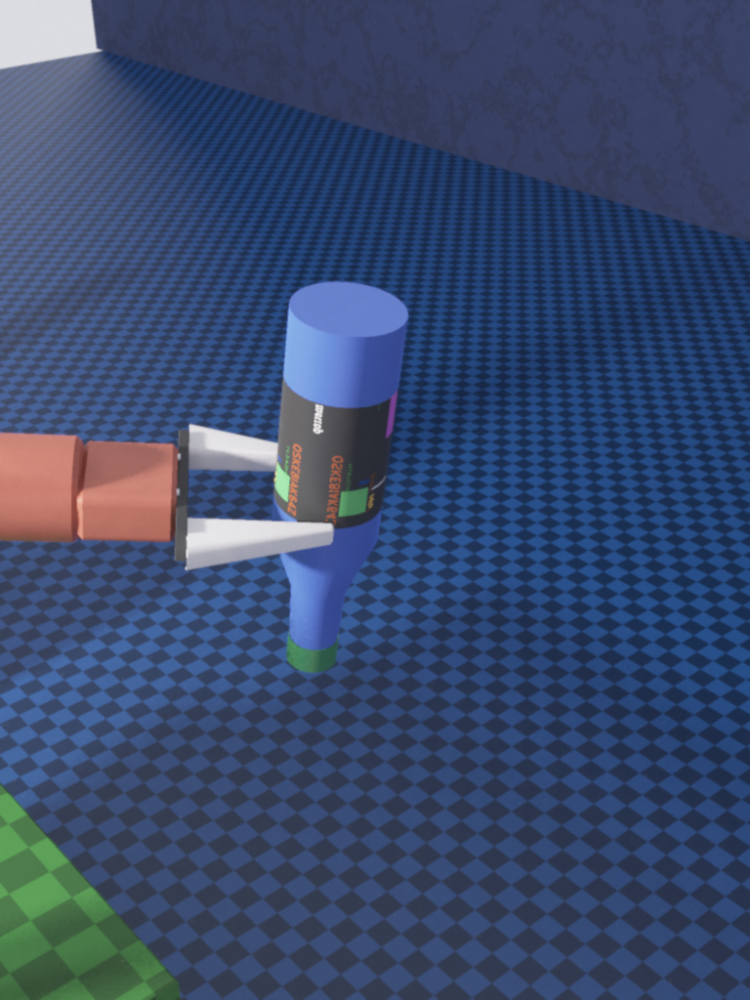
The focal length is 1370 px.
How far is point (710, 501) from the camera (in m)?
2.606
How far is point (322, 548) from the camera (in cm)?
73.4
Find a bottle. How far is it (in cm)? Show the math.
Location: (334, 447)
Endpoints: (276, 473), (385, 482)
Span in the image = √((385 - 276)² + (482 - 473)²) = 109 px
Real span ≈ 5.8 cm
Depth = focal length × real span / span in the image = 1370 × 5.8 / 109 = 72.9 cm
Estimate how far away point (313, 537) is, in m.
0.716
